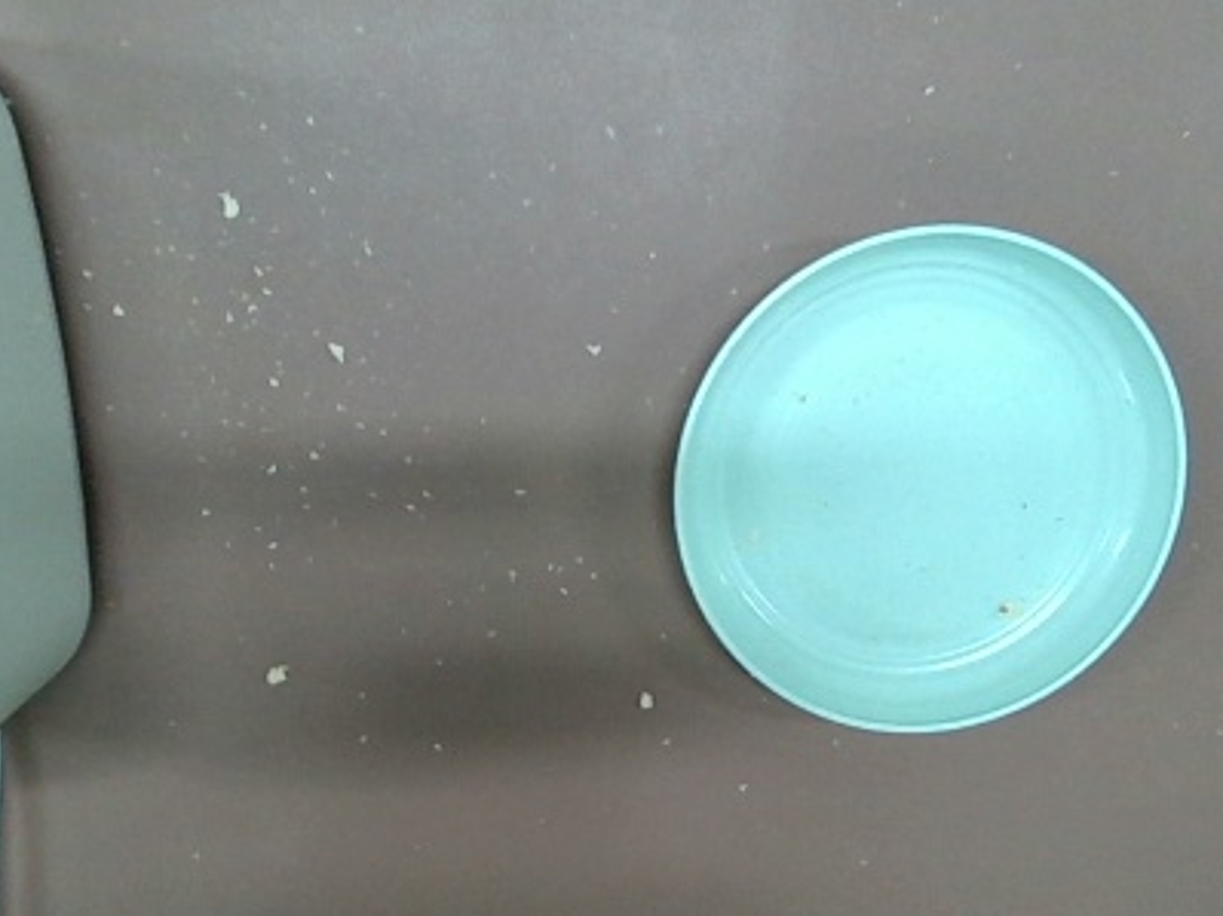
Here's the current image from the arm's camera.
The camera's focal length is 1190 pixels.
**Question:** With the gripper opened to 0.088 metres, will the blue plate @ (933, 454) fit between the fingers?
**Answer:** no

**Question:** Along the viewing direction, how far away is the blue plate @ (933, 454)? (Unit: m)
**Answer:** 0.471 metres

